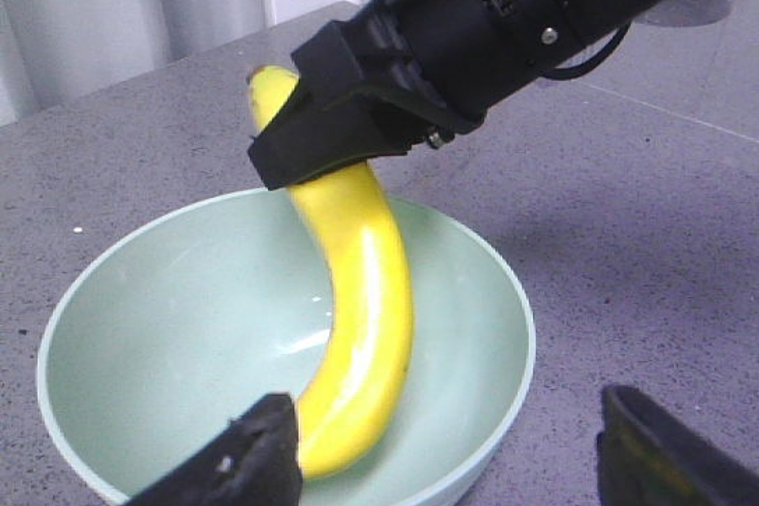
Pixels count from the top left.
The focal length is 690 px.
What is the forward (approach-axis) distance from the jaw tips to the bowl at <203, 315>? Roughly is fine. Use a full sentence.
The forward distance from the fingertips along the approach axis to the bowl at <203, 315> is 0.22 meters.
Lateral shift needed to align the end effector with the bowl at <203, 315>? Roughly is fine. Use a full sentence.
To be in line with the bowl at <203, 315>, the fingertips should slide 0.12 meters left.
